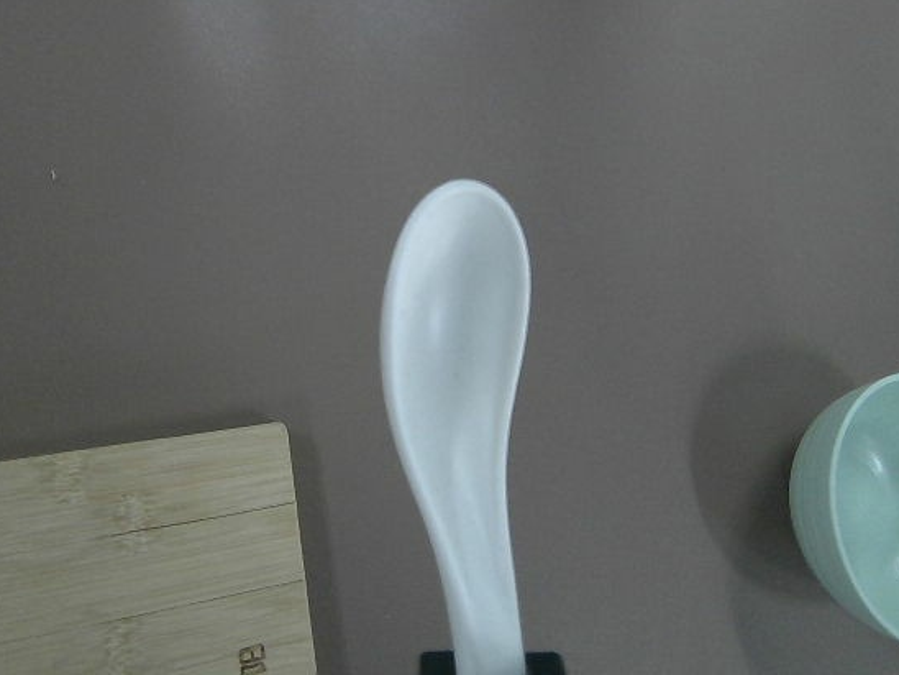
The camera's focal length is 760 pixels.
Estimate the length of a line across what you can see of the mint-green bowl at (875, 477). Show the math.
Actual size ≈ 11.6 cm
Edges: (875, 381), (875, 628)
Apparent size = 628 - 381 = 247 px
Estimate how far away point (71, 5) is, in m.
0.350
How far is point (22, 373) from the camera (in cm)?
31.0
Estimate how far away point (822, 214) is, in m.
0.470
